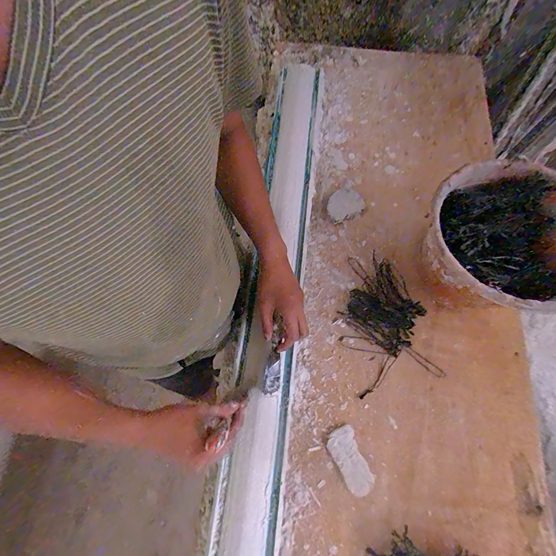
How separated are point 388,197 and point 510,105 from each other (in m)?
0.605

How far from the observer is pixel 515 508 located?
514mm

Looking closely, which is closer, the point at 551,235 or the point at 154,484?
the point at 551,235

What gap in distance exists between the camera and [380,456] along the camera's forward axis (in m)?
0.538

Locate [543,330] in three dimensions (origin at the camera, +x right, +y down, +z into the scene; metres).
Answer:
(1.194, 0.235, 1.330)

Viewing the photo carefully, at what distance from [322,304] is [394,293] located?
0.156m

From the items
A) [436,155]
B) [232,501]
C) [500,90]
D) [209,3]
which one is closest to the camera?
[209,3]

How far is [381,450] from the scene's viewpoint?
541mm

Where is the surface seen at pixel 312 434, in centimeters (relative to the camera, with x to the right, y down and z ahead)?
(6.5, 29.2, 55.2)

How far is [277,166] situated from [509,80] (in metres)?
0.850

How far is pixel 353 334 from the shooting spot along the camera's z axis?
609 millimetres

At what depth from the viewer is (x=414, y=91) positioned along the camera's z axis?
829 mm

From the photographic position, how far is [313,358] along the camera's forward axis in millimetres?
597

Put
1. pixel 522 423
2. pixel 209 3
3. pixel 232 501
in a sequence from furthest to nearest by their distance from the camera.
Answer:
pixel 522 423 > pixel 232 501 > pixel 209 3

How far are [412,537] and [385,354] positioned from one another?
296mm

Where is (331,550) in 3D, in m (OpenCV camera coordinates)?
(0.089, 0.454, 0.493)

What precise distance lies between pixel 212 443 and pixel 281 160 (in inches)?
22.80

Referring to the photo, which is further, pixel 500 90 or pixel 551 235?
pixel 500 90

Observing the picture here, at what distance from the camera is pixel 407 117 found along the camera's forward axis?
796 millimetres

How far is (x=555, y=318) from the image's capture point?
1353 millimetres

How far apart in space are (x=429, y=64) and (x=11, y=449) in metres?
2.194

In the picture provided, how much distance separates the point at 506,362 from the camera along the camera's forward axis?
0.588 m
